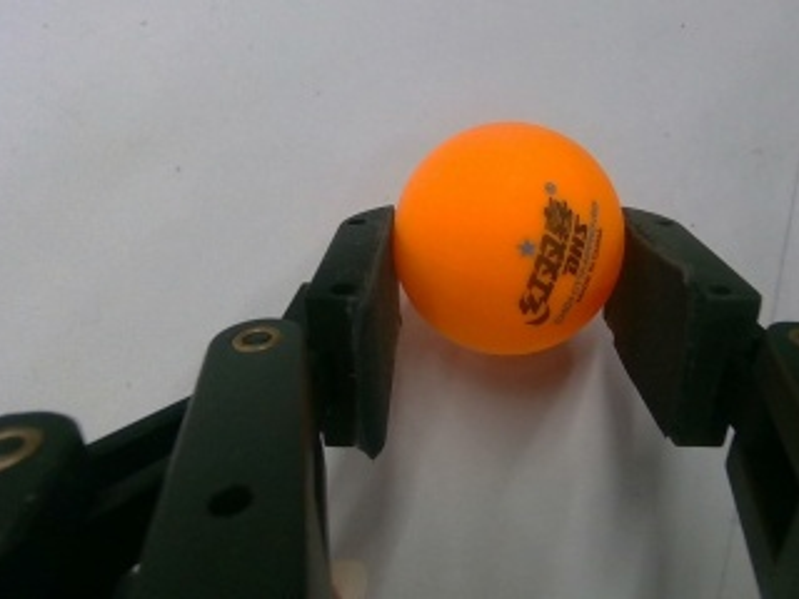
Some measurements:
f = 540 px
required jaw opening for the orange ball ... 1.3 inches
